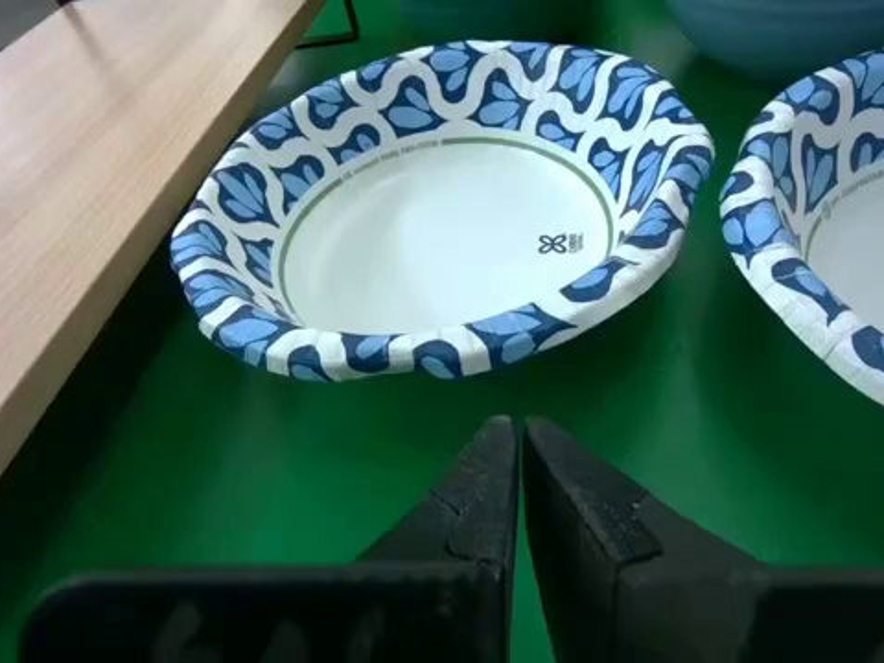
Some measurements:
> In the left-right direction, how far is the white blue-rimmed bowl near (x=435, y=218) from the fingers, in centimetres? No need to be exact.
2 centimetres to the left.
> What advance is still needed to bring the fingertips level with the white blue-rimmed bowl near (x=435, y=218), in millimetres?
Around 147 millimetres.
